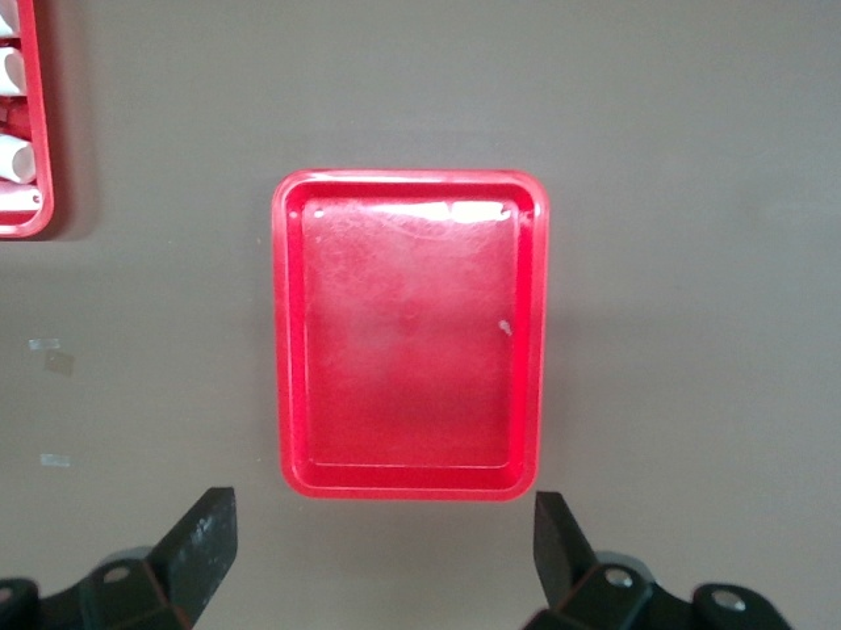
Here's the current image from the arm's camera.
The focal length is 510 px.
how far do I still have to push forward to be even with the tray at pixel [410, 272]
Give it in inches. 14in
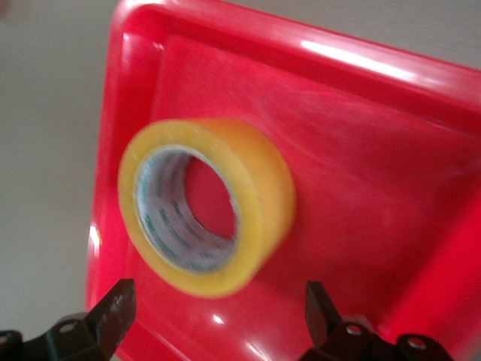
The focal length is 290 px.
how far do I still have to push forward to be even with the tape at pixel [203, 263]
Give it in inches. 1in
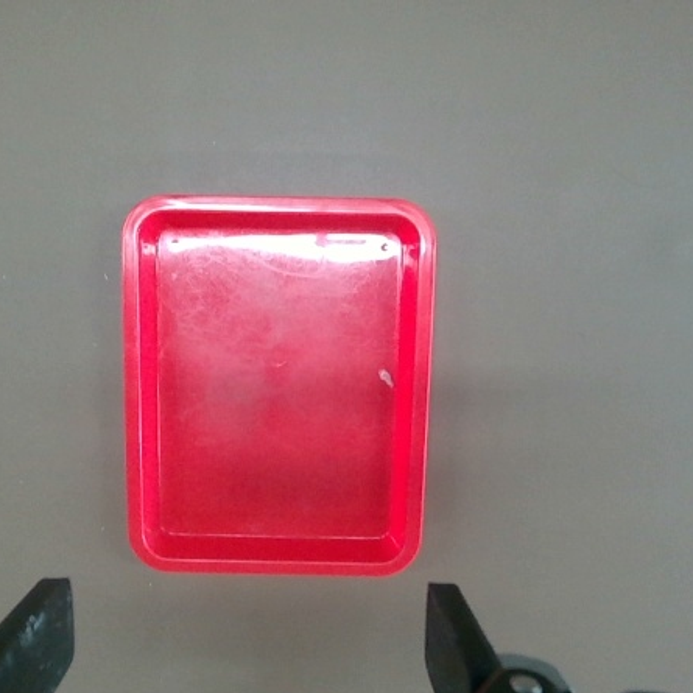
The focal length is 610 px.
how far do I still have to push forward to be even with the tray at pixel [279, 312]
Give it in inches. 15in
